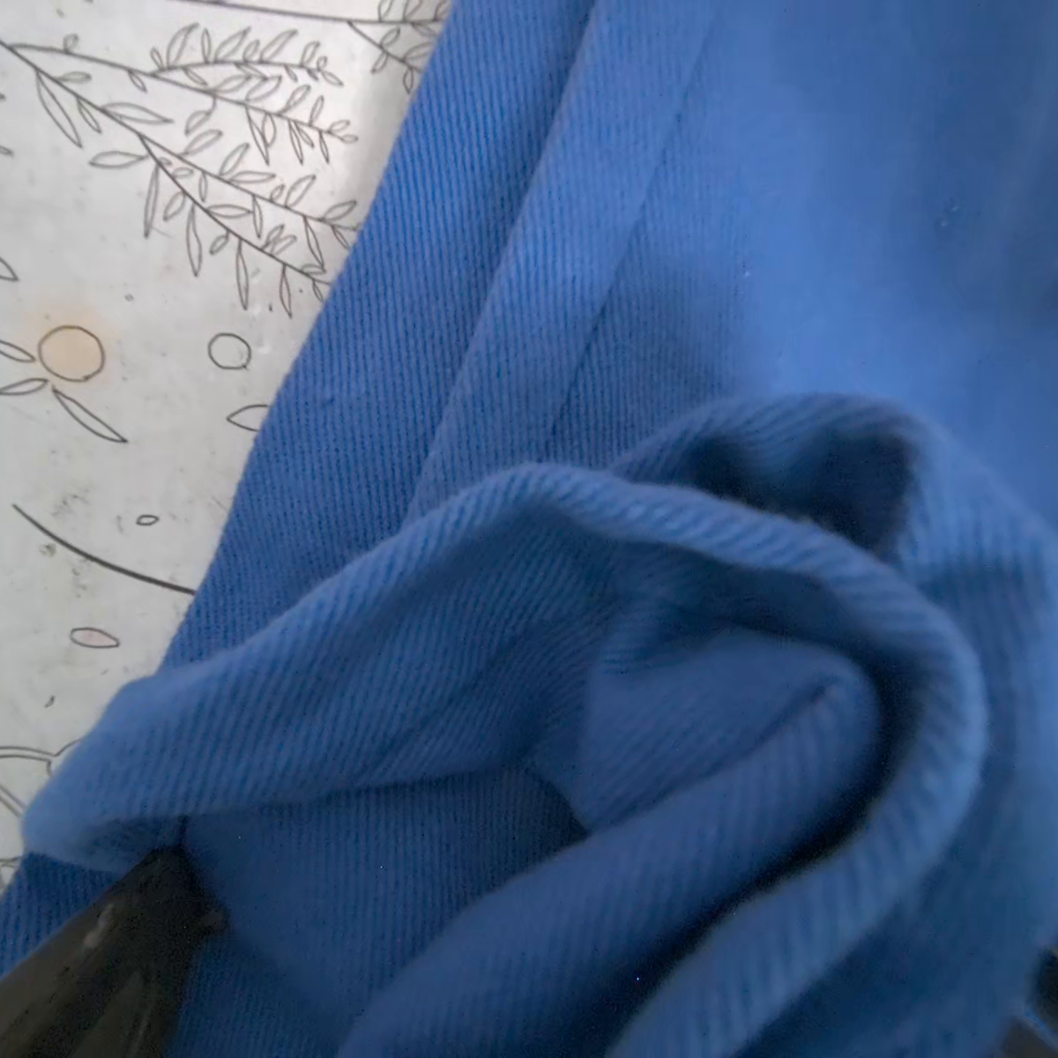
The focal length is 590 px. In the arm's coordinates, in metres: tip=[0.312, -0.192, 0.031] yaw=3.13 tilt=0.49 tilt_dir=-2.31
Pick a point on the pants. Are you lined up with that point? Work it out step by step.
Pants: pixel (803, 229)
Spot straight below the gripper: (429, 795)
Offset right in the image ≈ 0.064 m
Offset up in the image ≈ 0.099 m
Image right, in the arm's axes = (cos(yaw), sin(yaw)) = (cos(3.13), sin(3.13)) = (-1.000, 0.012)
Image up, in the arm's axes = (-sin(yaw), cos(yaw)) = (-0.012, -1.000)
Move = offset right × image right + offset up × image up = 0.064 × (-1.000, 0.012) + 0.099 × (-0.012, -1.000) = (-0.065, -0.098) m
New position = tip + move = (0.312, -0.192) + (-0.065, -0.098) = (0.247, -0.290) m
Length of the move = √((-0.065)² + (-0.098)²) = 0.118 m
Lined up (within 0.02 m)? 0.118 ≥ 0.02, so no
